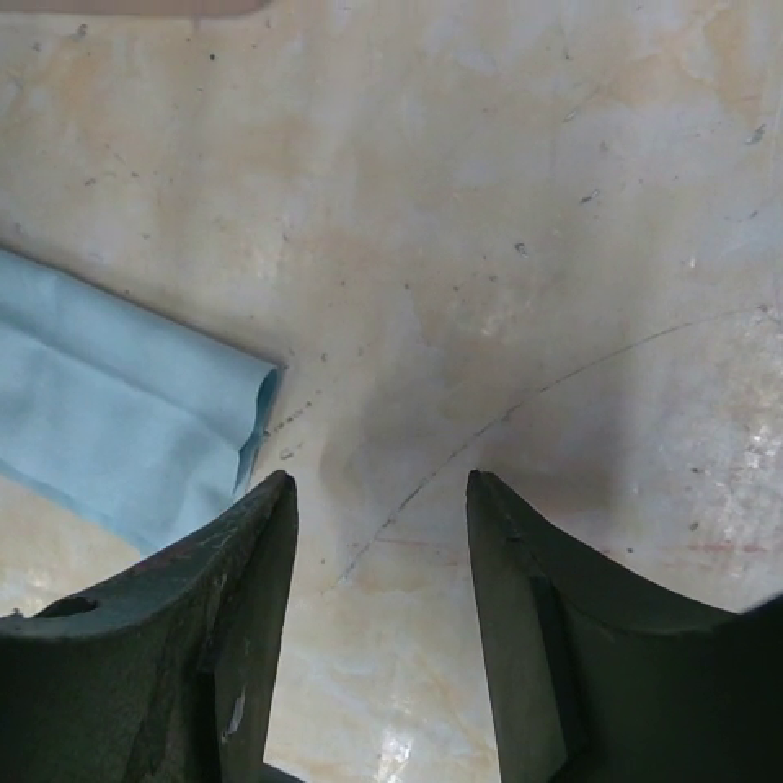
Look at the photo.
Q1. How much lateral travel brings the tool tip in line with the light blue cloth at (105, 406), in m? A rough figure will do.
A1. That's 0.08 meters left.

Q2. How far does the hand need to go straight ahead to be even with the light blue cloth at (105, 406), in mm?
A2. 35 millimeters.

